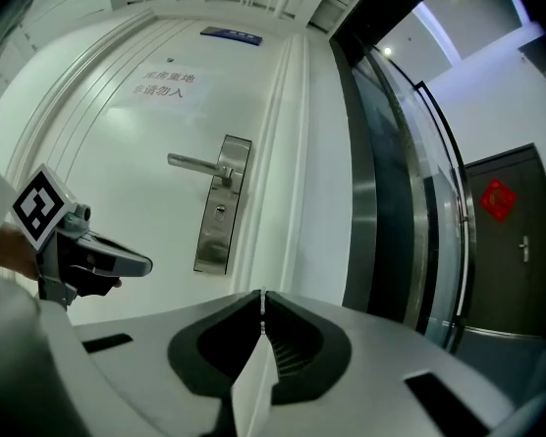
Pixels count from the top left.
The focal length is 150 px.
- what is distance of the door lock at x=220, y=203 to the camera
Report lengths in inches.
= 12.2
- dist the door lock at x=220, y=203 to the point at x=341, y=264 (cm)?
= 35.0
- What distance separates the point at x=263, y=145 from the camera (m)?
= 0.340
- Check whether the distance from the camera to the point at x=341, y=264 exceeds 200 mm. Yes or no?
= yes
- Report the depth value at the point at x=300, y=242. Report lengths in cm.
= 35.1
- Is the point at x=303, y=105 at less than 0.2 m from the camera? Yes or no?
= no
